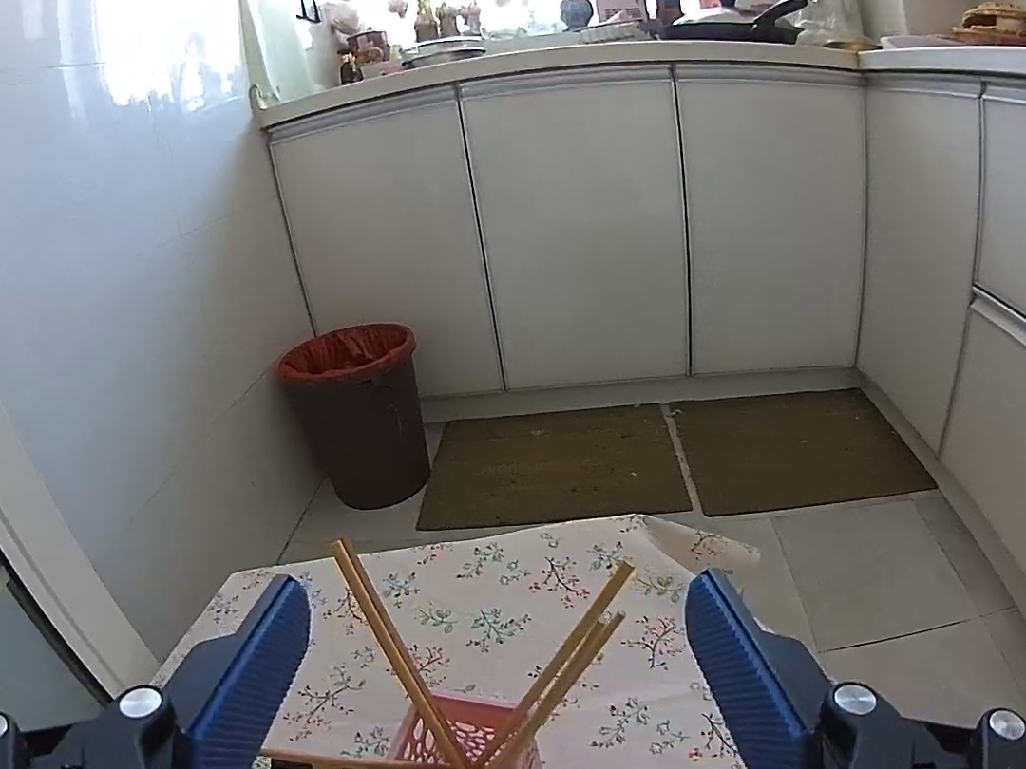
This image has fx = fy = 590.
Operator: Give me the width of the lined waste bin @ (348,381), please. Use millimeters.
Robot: The lined waste bin @ (348,381) is approximately 224 mm in width.
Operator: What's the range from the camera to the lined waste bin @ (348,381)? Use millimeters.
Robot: In camera coordinates, the lined waste bin @ (348,381) has a depth of 952 mm.
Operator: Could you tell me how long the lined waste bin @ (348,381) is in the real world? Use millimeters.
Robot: Along its longest axis, the lined waste bin @ (348,381) measures 362 mm.
